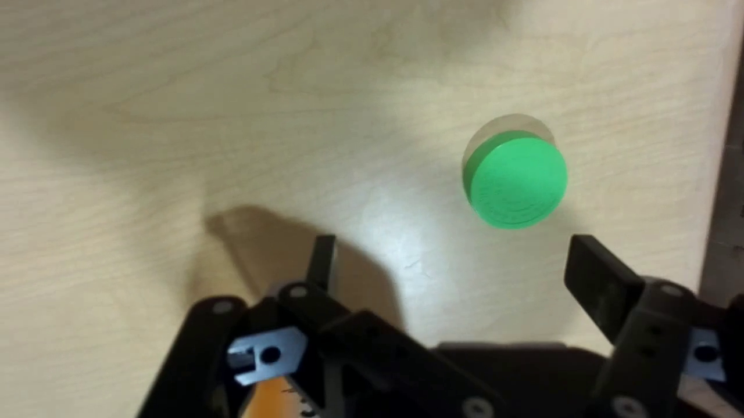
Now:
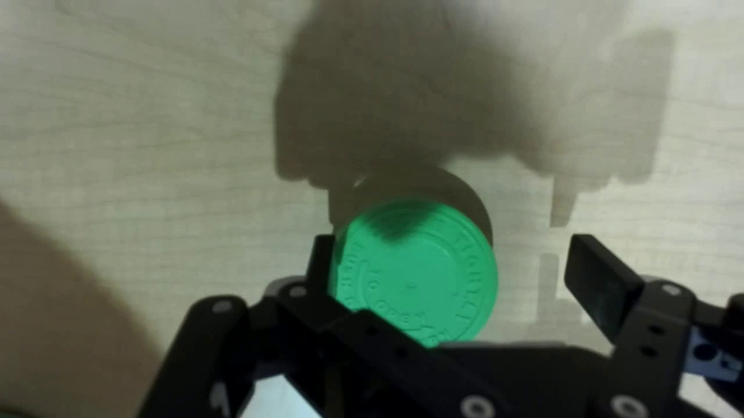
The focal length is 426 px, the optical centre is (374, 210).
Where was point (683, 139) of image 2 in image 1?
[662, 50]
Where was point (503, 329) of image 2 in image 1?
[569, 193]
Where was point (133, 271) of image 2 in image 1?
[351, 226]
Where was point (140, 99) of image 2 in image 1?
[333, 129]
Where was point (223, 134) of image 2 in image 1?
[386, 134]
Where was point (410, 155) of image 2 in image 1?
[498, 112]
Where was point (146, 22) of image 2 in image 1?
[325, 82]
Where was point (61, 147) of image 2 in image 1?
[294, 171]
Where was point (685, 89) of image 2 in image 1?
[660, 20]
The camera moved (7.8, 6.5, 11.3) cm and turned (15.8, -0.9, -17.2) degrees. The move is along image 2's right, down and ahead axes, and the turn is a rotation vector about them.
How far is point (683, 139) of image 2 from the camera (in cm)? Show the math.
Same point in image 1: (662, 50)
Lens distortion: small
Corrected for the turn = (662, 50) rotated by (-15.8, 0.9, 17.2) degrees = (678, 261)
Disparity in y = 261 − 139 = 122 px
Pixels from centre = 261 − 210 = 51 px
Depth = (focal length × move down − pixels from centre × move ahead) ÷ disparity = (426 × 6.5 − 51 × 11.3) ÷ 122 = (2769 − 576.3) ÷ 122 = 2192.7 ÷ 122 = 18.0 cm
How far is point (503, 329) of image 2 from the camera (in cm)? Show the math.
Same point in image 1: (569, 193)
Lens distortion: small
Corrected for the turn = (569, 193) rotated by (-15.8, 0.9, 17.2) degrees = (564, 375)
Disparity in x = 564 − 503 = 61 px
Pixels from centre = 564 − 374 = 190 px
Depth = (focal length × move right − pixels from centre × move ahead) ÷ disparity = (426 × 7.8 − 190 × 11.3) ÷ 61 = (3322.8 − 2147) ÷ 61 = 1175.8 ÷ 61 = 19.3 cm
